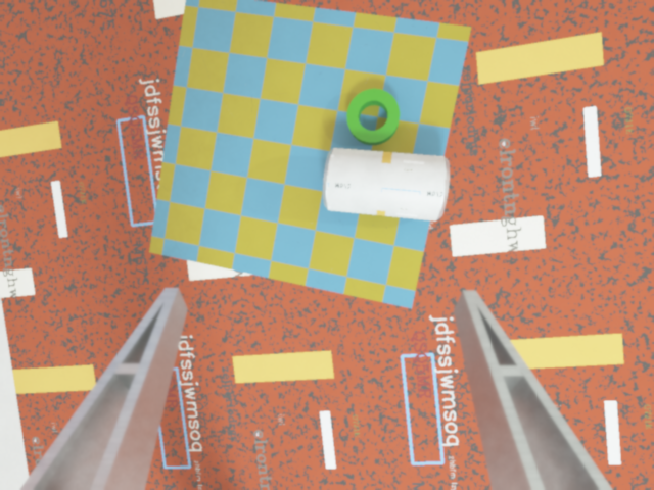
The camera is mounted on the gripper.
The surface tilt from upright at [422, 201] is 61 degrees.
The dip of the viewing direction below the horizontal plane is 81 degrees.
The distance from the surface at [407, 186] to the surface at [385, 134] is 3.1 inches.
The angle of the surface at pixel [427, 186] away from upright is 88 degrees.
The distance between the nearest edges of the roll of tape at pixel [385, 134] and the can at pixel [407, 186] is 0.5 inches.
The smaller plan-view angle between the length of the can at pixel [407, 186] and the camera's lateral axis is 6 degrees.
